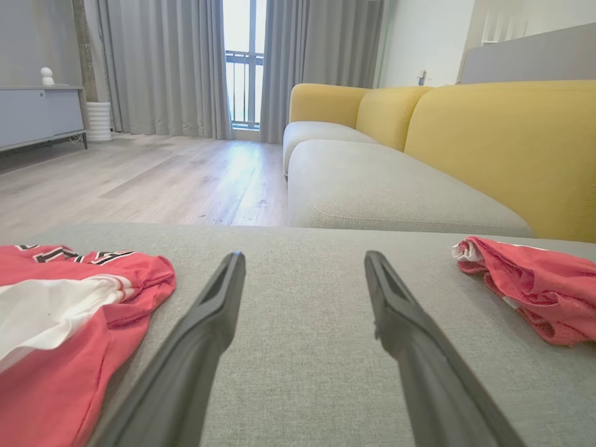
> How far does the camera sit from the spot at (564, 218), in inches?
The camera is 26.7 in from the spot at (564, 218).
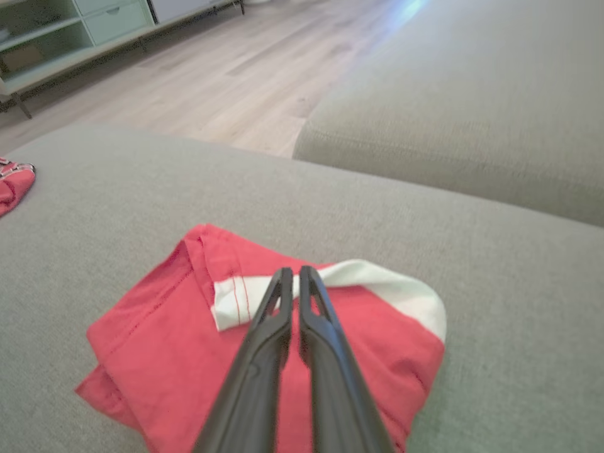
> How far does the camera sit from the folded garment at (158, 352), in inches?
The camera is 5.8 in from the folded garment at (158, 352).
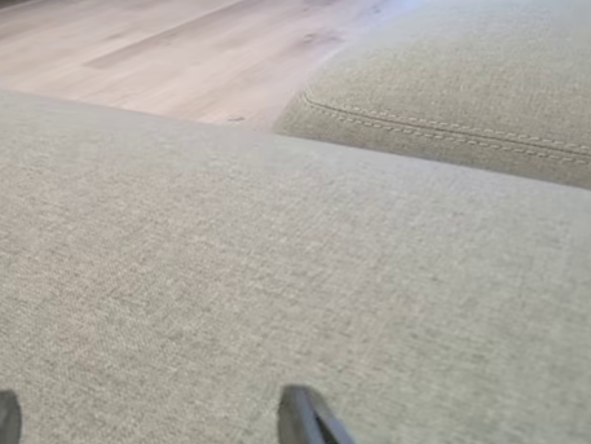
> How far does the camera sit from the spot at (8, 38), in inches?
The camera is 79.3 in from the spot at (8, 38).
